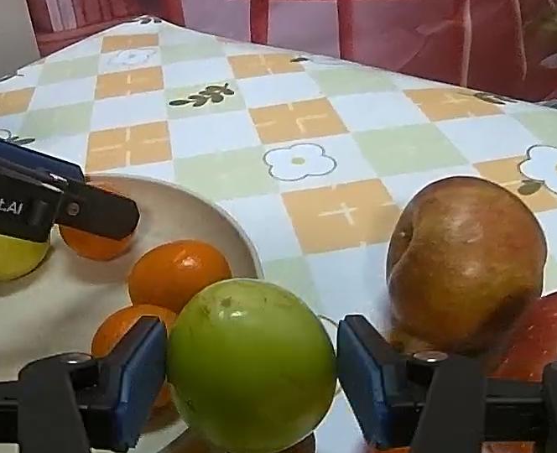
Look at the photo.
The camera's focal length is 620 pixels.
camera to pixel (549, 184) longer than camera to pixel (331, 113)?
no
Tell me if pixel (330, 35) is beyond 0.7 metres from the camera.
yes
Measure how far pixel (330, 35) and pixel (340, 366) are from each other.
0.804 metres
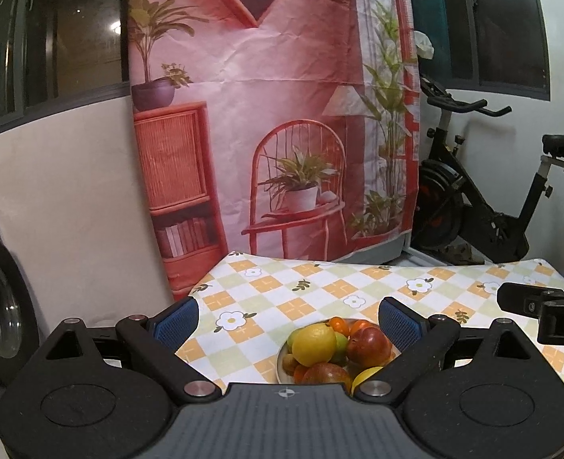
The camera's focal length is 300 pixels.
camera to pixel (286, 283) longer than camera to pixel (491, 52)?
no
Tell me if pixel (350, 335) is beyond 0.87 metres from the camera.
no
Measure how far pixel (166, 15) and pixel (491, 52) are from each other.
1.672 metres
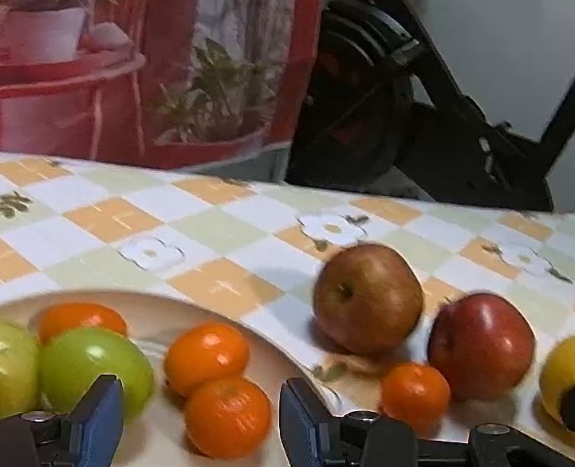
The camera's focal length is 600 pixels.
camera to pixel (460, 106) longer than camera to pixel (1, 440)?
yes
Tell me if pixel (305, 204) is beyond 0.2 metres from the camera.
yes
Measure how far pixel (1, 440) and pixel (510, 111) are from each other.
1.575 metres
